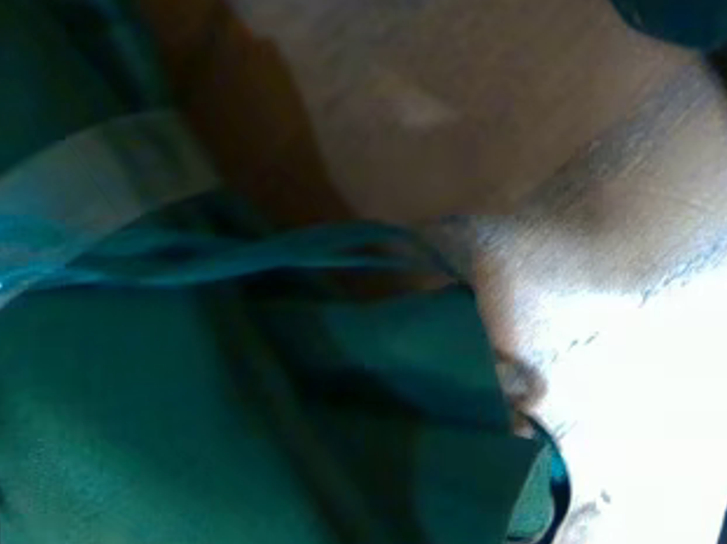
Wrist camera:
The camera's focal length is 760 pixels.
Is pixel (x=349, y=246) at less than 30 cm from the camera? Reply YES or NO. YES
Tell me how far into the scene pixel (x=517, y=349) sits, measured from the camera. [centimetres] 13.0 cm from the camera.
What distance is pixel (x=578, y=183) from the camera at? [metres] Approximately 0.117 m.
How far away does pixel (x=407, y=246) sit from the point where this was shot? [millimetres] About 119 mm.
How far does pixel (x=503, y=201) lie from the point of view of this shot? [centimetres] The depth is 12.0 cm.
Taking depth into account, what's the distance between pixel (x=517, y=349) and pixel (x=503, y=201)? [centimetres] Straight line: 2.6 cm.
